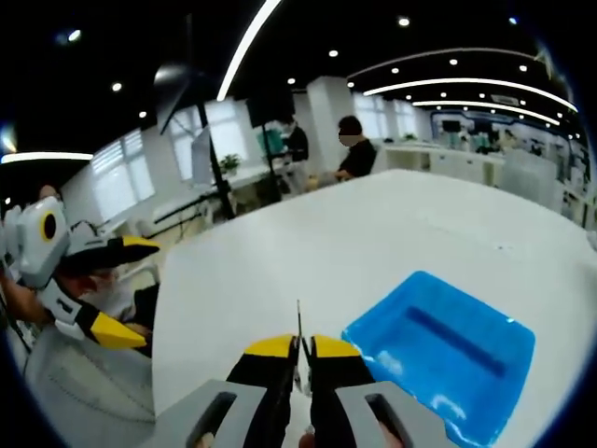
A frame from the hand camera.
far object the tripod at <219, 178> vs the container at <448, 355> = tripod
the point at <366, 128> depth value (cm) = 394.3
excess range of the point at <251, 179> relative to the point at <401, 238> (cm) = 149.7
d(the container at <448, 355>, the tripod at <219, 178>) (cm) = 90.5
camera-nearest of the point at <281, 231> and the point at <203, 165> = point at <281, 231>
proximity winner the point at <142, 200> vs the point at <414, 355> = point at <414, 355>
